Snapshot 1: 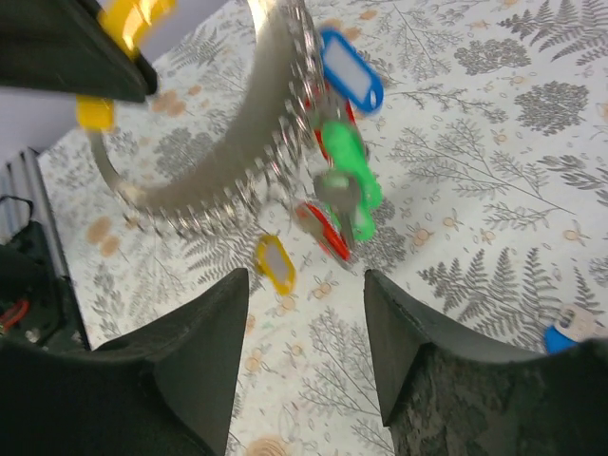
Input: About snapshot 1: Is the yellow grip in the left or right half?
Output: Left
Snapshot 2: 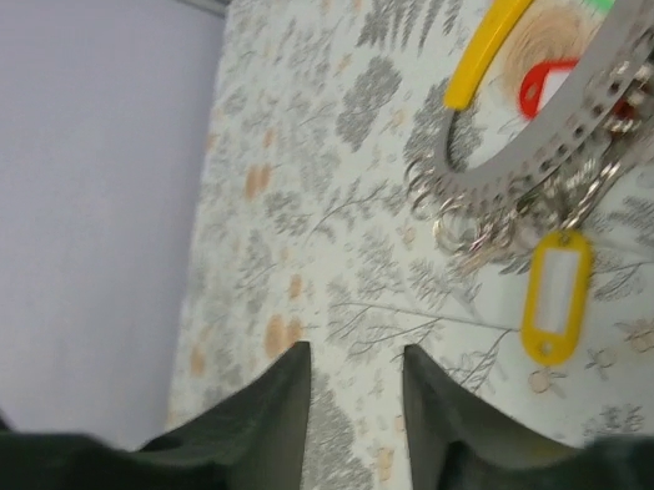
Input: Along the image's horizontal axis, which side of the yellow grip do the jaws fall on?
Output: Left
